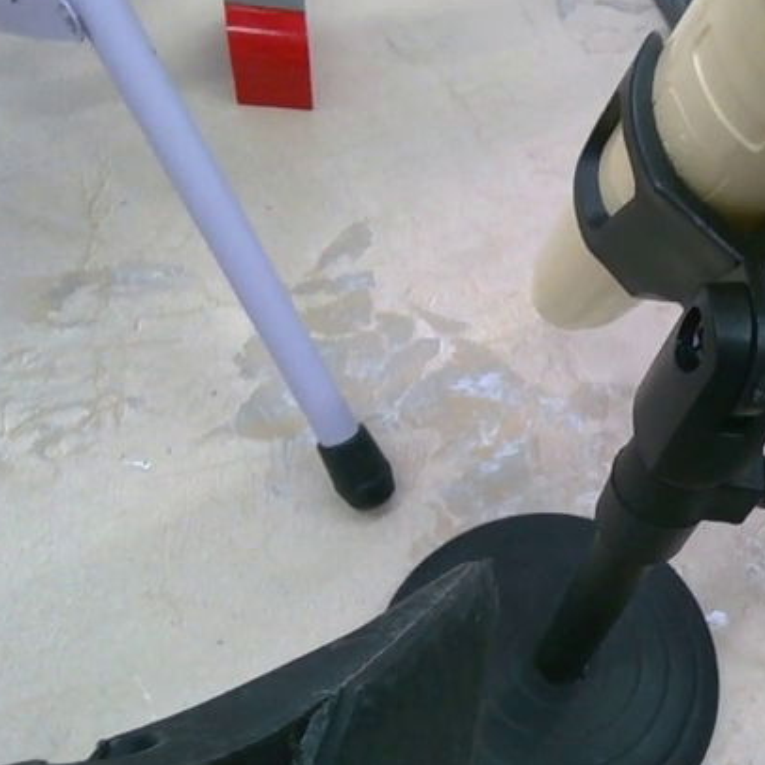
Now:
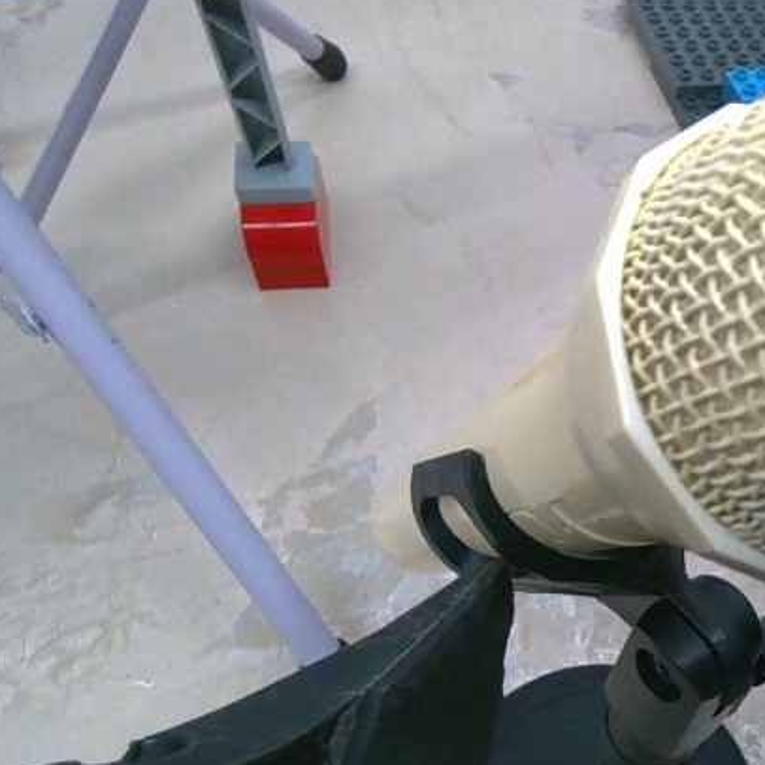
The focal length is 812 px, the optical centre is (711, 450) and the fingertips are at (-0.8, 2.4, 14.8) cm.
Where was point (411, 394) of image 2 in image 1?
[406, 219]
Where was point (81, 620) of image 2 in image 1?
[66, 399]
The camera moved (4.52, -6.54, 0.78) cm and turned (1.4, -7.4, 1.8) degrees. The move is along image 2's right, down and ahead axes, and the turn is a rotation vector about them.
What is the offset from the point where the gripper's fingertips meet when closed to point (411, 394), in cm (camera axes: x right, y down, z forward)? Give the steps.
In image 1: (406, 219)
Lens distortion: small
Corrected for the turn = (406, 219) rotated by (-1.4, 7.4, -1.8) degrees = (516, 256)
Shift in y = 256 - 394 = -138 px
Pixels from centre = 256 - 450 = -194 px
Depth = (focal length × move down - pixels from centre × move ahead) / shift = (812 × (-6.54) - (-194) × 0.78) / (-138) = (-5310.48 - (-151.32)) / (-138) = -5159.16 / (-138) = 37.4 cm
Right of the camera = (x - centre x) × depth / focal length = (411 - 711) × 37.4 / 812 = -13.8 cm
Down from the camera = (y - centre y) × depth / focal length = (394 - 450) × 37.4 / 812 = -2.6 cm
From the fingertips = (right, down, depth) - fingertips = (-13.8, -2.6, 37.4) - (-0.8, 2.4, 14.8) = (-13.0, -5.0, 22.6) cm
Between the fingers? no
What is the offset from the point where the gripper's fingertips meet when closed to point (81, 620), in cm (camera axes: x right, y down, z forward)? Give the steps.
In image 1: (66, 399)
Lens distortion: small
Corrected for the turn = (66, 399) rotated by (-1.4, 7.4, -1.8) degrees = (222, 439)
Shift in y = 439 - 620 = -181 px
Pixels from centre = 439 - 450 = -11 px
Depth = (focal length × move down - pixels from centre × move ahead) / shift = (812 × (-6.54) - (-11) × 0.78) / (-181) = (-5310.48 - (-8.58)) / (-181) = -5301.9 / (-181) = 29.3 cm
Right of the camera ≈ -23.1 cm
Down from the camera ≈ 6.2 cm
From the fingertips = (right, down, depth) - fingertips = (-23.1, 6.2, 29.3) - (-0.8, 2.4, 14.8) = (-22.3, 3.8, 14.5) cm
Between the fingers? no
